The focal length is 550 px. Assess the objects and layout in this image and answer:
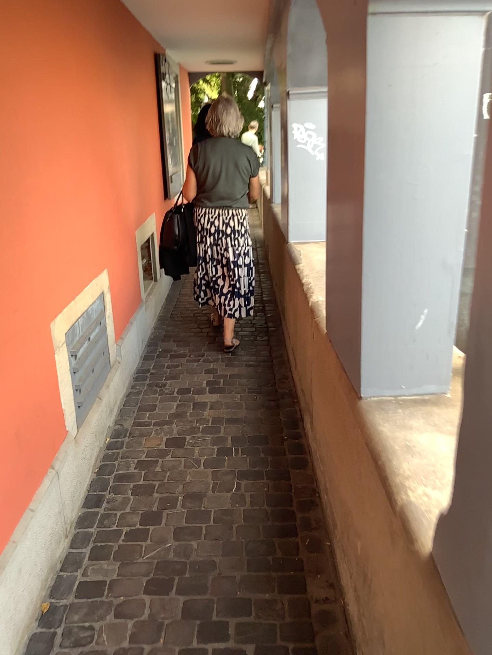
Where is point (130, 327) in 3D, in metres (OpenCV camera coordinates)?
(-0.73, 0.00, 3.47)

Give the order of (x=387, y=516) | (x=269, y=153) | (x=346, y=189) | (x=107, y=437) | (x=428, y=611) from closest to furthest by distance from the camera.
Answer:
(x=428, y=611) < (x=387, y=516) < (x=346, y=189) < (x=107, y=437) < (x=269, y=153)

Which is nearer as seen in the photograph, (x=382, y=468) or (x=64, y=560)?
(x=382, y=468)

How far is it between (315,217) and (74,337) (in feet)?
5.56

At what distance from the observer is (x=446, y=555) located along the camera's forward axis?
847mm

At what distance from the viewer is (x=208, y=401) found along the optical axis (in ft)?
10.1

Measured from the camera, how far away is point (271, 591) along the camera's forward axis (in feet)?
5.92

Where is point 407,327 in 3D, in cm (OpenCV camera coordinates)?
(41, 0, 140)

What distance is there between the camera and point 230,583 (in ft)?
6.02

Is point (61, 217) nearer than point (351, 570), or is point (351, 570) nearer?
point (351, 570)

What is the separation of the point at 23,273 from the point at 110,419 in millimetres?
1241

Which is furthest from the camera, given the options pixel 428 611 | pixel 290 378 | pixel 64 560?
pixel 290 378

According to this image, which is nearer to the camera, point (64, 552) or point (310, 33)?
point (64, 552)

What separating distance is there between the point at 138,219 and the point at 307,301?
4.67 feet

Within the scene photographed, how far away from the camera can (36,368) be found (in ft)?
5.90

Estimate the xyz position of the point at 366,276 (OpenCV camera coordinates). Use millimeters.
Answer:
(292, -124, 1319)

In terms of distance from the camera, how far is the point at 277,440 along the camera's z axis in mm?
2692

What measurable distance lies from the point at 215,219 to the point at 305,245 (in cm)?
64

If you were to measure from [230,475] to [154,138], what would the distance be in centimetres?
314

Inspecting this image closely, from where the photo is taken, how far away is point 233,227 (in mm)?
3624

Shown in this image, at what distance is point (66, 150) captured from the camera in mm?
2193

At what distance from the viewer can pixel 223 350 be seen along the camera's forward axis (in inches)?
149

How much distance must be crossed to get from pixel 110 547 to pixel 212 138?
251 cm
